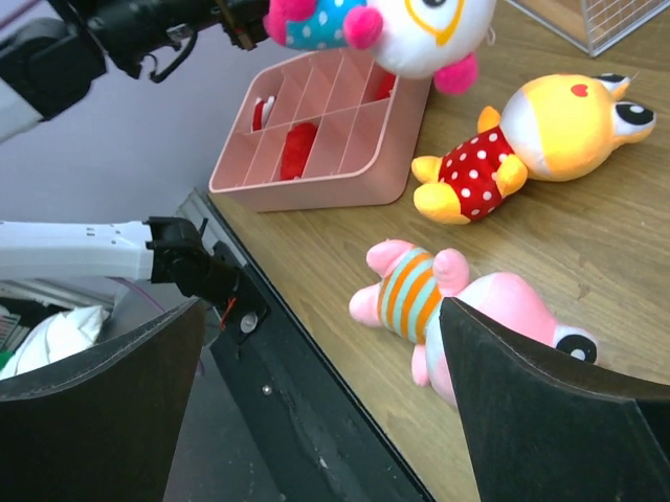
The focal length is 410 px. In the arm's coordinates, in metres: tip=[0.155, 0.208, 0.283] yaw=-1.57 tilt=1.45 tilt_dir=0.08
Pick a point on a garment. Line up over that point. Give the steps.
Garment: pixel (471, 166)
Going straight down, the gripper lands at: (513, 415)
Gap right in the image ≈ 0.027 m (measured parallel to the ground, though from here the point appears left of the landing spot)
Gap up in the image ≈ 0.208 m
Image right, in the arm's axes = (cos(yaw), sin(yaw)) = (cos(-1.57), sin(-1.57)) = (0.001, -1.000)
Image up, in the arm's axes = (-sin(yaw), cos(yaw)) = (1.000, 0.001)
Move = gap right * image right + gap up * image up = 0.027 * (0.001, -1.000) + 0.208 * (1.000, 0.001) = (0.208, -0.027) m
Target = tip + move = (0.155, 0.208) + (0.208, -0.027) = (0.363, 0.181) m
Length of the move = sqrt(0.208^2 + (-0.027)^2) = 0.210 m
Lined up to begin with (within 0.02 m)? 0.210 >= 0.02, so no
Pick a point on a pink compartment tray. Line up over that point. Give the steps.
Pink compartment tray: pixel (375, 173)
Going straight down, the gripper lands at: (513, 415)
Gap right in the image ≈ -0.072 m
Gap up in the image ≈ 0.249 m
Image right, in the arm's axes = (cos(yaw), sin(yaw)) = (cos(-1.57), sin(-1.57)) = (0.001, -1.000)
Image up, in the arm's axes = (-sin(yaw), cos(yaw)) = (1.000, 0.001)
Move = gap right * image right + gap up * image up = -0.072 * (0.001, -1.000) + 0.249 * (1.000, 0.001) = (0.249, 0.072) m
Target = tip + move = (0.155, 0.208) + (0.249, 0.072) = (0.404, 0.280) m
Length of the move = sqrt(0.249^2 + 0.072^2) = 0.259 m
Lined up to begin with (within 0.02 m)? 0.259 >= 0.02, so no
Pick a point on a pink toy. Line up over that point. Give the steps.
Pink toy: pixel (401, 303)
Going straight down, the gripper lands at: (513, 415)
Gap right in the image ≈ -0.060 m
Gap up in the image ≈ 0.092 m
Image right, in the arm's axes = (cos(yaw), sin(yaw)) = (cos(-1.57), sin(-1.57)) = (0.001, -1.000)
Image up, in the arm's axes = (-sin(yaw), cos(yaw)) = (1.000, 0.001)
Move = gap right * image right + gap up * image up = -0.060 * (0.001, -1.000) + 0.092 * (1.000, 0.001) = (0.092, 0.060) m
Target = tip + move = (0.155, 0.208) + (0.092, 0.060) = (0.247, 0.268) m
Length of the move = sqrt(0.092^2 + 0.060^2) = 0.110 m
Lined up to begin with (within 0.02 m)? 0.110 >= 0.02, so no
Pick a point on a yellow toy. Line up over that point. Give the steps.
Yellow toy: pixel (561, 124)
Going straight down, the gripper lands at: (513, 415)
Gap right in the image ≈ 0.106 m
Gap up in the image ≈ 0.199 m
Image right, in the arm's axes = (cos(yaw), sin(yaw)) = (cos(-1.57), sin(-1.57)) = (0.001, -1.000)
Image up, in the arm's axes = (-sin(yaw), cos(yaw)) = (1.000, 0.001)
Move = gap right * image right + gap up * image up = 0.106 * (0.001, -1.000) + 0.199 * (1.000, 0.001) = (0.199, -0.106) m
Target = tip + move = (0.155, 0.208) + (0.199, -0.106) = (0.354, 0.102) m
Length of the move = sqrt(0.199^2 + (-0.106)^2) = 0.225 m
Lined up to begin with (within 0.02 m)? 0.225 >= 0.02, so no
